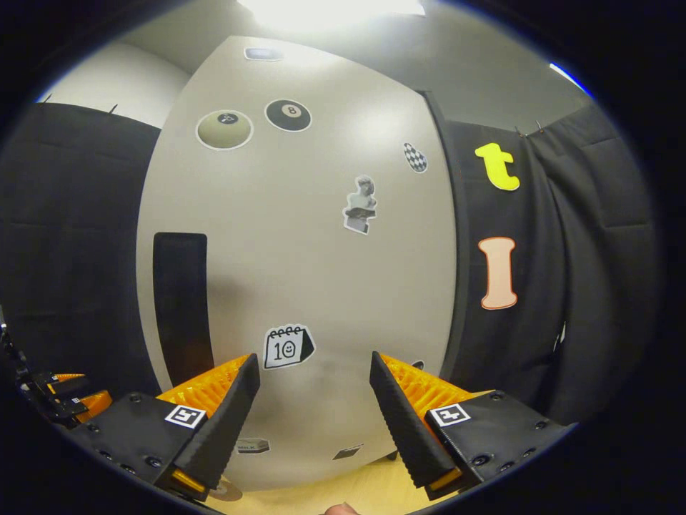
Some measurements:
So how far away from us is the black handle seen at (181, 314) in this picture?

around 11.4 centimetres

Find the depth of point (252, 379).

around 11.6 centimetres

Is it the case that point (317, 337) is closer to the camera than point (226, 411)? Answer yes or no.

no

